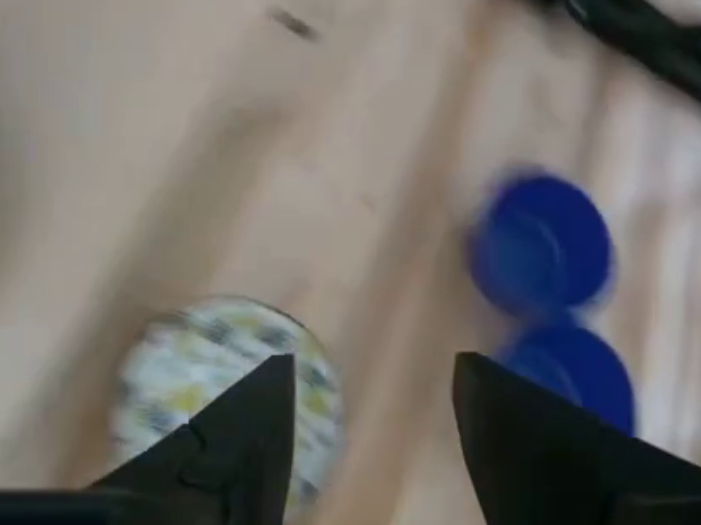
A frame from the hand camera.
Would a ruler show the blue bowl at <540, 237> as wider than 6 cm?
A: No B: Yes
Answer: B: Yes
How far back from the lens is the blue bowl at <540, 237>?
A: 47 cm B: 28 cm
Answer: A: 47 cm
